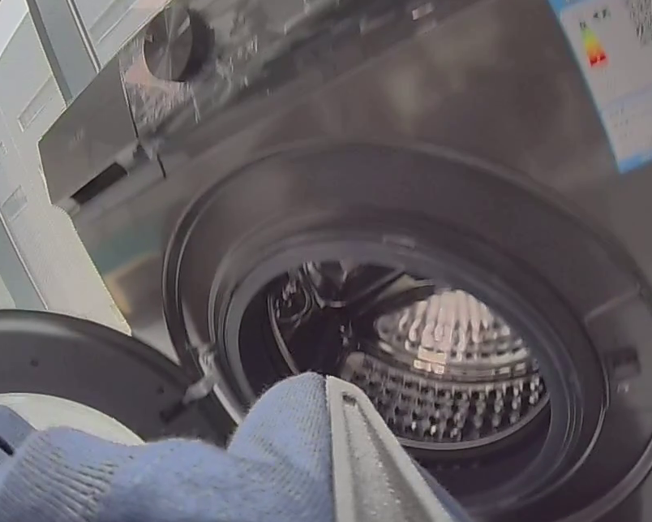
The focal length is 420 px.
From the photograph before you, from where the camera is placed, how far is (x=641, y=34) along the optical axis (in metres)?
0.159

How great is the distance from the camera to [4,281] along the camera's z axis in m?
2.249

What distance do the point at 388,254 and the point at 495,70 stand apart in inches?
5.45

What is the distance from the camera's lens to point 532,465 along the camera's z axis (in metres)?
0.335

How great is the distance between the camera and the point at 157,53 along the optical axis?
0.270 metres

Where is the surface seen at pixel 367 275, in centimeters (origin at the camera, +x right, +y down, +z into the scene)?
(6.6, 2.4, 67.3)

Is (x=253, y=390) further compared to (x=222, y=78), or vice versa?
(x=253, y=390)

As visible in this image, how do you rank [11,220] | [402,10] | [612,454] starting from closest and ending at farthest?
[402,10] → [612,454] → [11,220]

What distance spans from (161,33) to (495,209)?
0.853ft

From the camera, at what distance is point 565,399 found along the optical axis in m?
0.287

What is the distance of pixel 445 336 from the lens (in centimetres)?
65.0

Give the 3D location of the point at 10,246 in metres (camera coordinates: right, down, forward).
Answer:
(-1.909, -0.001, 2.205)

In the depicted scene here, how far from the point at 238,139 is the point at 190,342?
10.15 inches

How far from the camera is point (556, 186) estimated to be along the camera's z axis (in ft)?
0.714

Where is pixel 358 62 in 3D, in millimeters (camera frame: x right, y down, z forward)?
(20, -114, 225)

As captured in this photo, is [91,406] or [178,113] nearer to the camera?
[178,113]

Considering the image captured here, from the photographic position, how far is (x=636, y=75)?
170 mm

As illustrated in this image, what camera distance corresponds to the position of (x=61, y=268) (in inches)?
80.62

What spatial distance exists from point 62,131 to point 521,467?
55.7cm

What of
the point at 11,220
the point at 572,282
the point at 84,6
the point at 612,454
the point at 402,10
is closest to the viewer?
the point at 402,10

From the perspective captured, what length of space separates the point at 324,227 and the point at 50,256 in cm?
233.8

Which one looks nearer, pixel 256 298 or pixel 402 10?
pixel 402 10

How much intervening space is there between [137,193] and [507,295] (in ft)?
1.052
